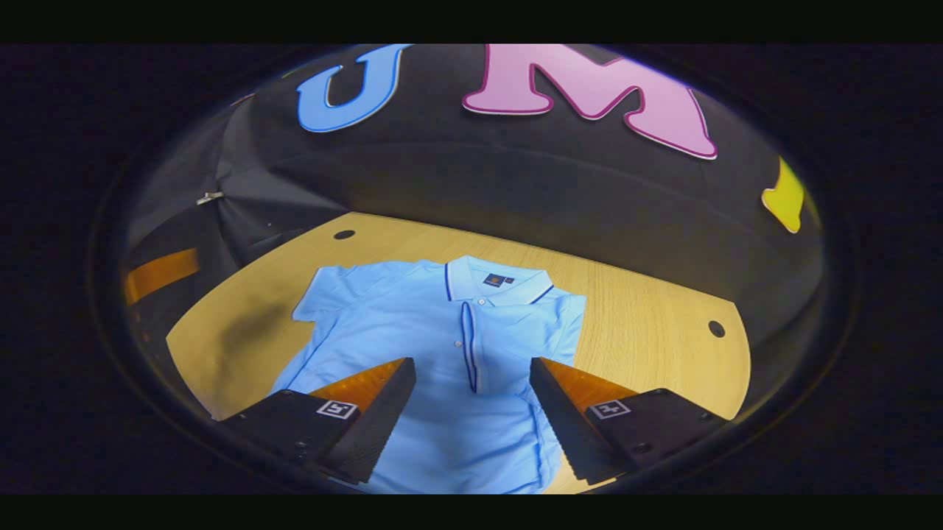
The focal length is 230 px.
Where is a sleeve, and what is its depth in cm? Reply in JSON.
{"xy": [342, 285], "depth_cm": 33.6}
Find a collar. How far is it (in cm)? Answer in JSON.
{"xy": [532, 285], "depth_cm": 35.6}
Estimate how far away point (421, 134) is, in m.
0.316
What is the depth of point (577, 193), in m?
0.320
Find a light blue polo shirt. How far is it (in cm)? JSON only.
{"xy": [473, 315], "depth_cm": 29.7}
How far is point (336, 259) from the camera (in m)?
0.406
